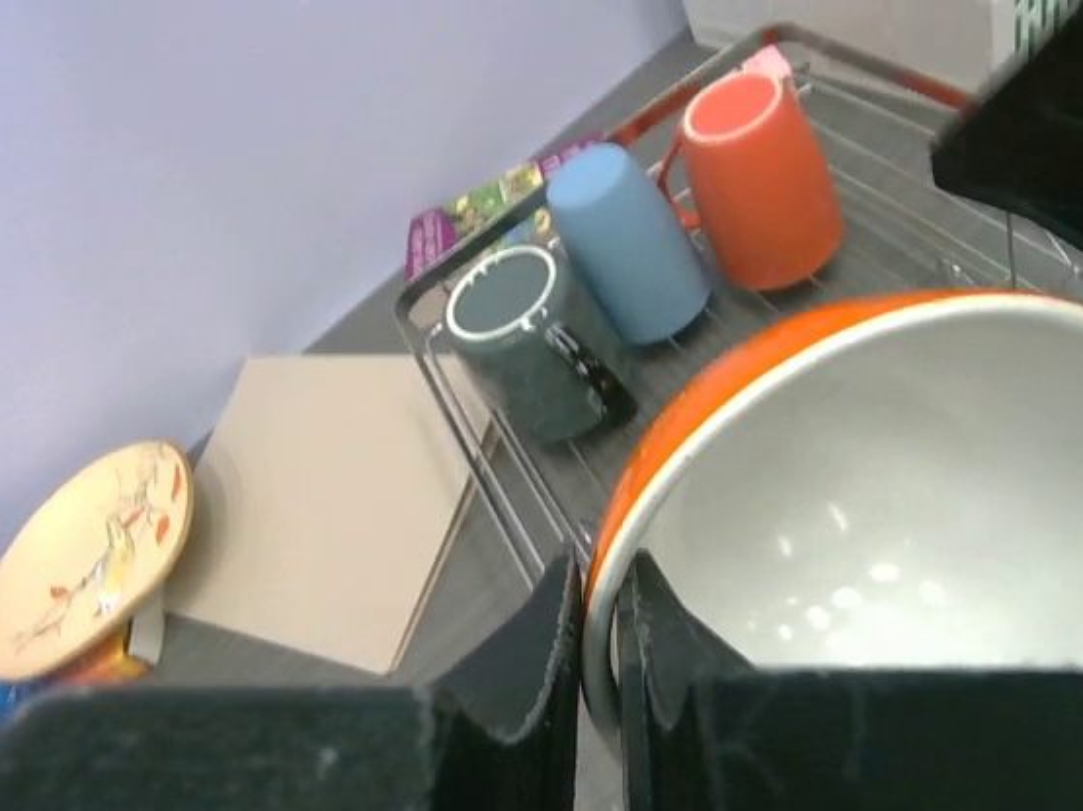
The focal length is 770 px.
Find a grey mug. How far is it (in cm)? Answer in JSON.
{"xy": [529, 330], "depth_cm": 41.3}
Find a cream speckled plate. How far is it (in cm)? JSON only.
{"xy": [104, 540], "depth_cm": 60.5}
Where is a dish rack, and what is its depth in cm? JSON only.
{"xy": [916, 238], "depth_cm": 48.5}
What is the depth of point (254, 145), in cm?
60.7
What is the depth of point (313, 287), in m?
0.693
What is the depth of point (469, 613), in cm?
46.7
